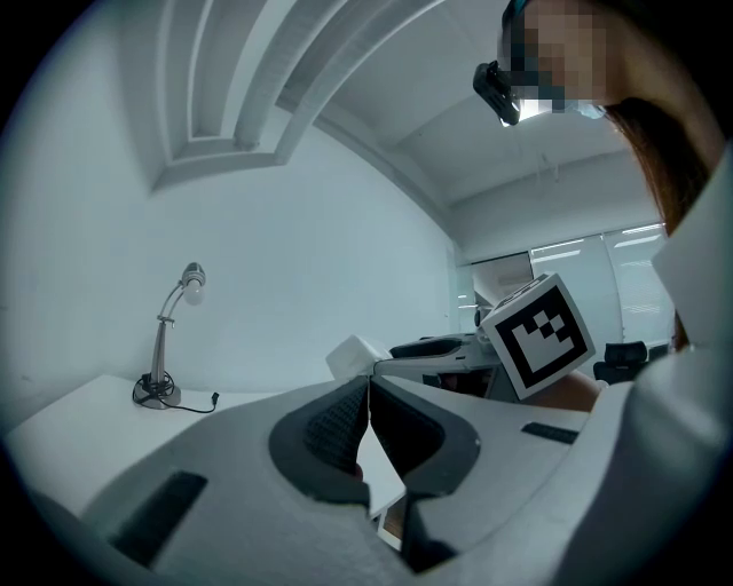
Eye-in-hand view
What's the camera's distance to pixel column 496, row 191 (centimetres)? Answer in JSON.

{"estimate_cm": 208.4}

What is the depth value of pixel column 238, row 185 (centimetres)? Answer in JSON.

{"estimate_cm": 61.3}

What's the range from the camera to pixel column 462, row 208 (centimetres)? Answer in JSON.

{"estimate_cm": 246.0}

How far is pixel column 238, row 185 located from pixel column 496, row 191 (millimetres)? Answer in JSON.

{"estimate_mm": 3161}

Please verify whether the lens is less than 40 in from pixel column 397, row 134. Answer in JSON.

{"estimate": false}

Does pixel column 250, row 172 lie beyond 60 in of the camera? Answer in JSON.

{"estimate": false}

